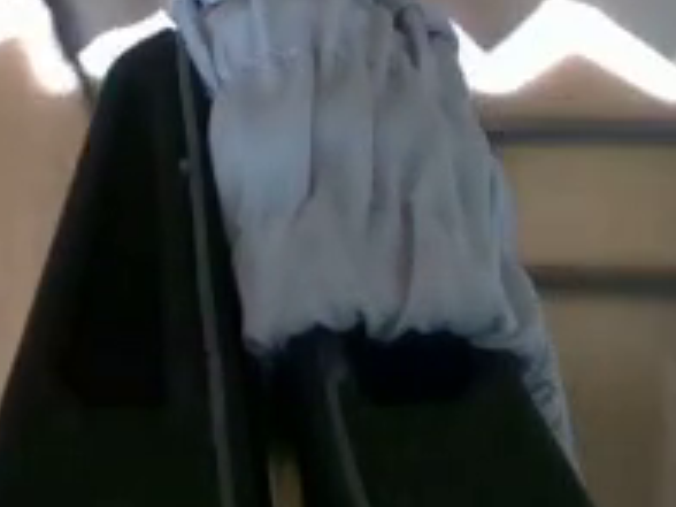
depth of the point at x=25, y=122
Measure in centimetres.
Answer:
126.1 centimetres from the camera.
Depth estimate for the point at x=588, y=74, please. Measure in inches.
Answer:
Depth: 49.9 inches.
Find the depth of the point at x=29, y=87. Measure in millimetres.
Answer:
About 1272 millimetres from the camera.
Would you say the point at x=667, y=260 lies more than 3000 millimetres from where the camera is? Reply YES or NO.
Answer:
NO
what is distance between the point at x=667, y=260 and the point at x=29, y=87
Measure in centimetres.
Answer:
Around 71.0 centimetres.
